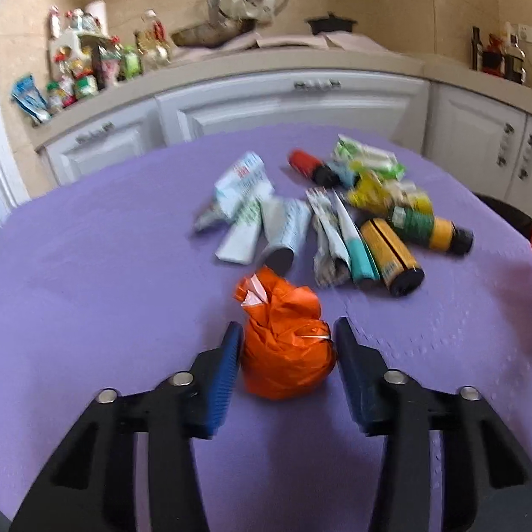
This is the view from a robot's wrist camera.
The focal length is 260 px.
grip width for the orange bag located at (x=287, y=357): 0.034 m.
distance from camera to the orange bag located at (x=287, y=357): 0.094 m.
